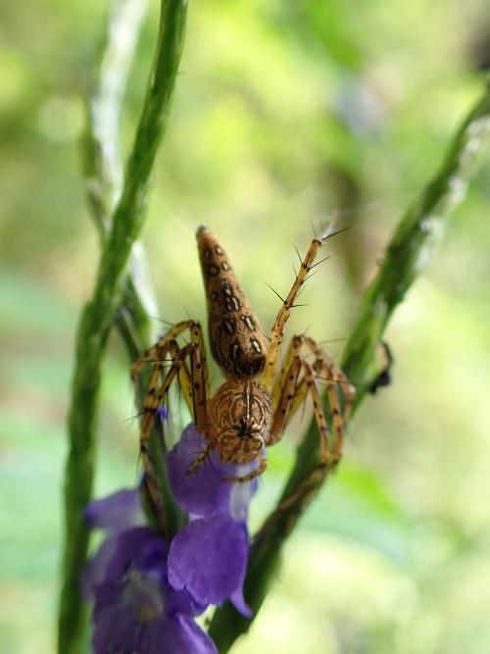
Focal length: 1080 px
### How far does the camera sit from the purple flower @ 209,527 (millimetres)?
49 millimeters

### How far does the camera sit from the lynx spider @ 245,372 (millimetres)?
54 millimeters

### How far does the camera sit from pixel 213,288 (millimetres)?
57 millimeters

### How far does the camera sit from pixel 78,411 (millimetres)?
50 millimeters

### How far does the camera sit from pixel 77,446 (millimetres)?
50 millimeters

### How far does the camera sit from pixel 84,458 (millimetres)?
51 millimeters

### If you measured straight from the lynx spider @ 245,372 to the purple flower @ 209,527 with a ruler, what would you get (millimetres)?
9 millimeters

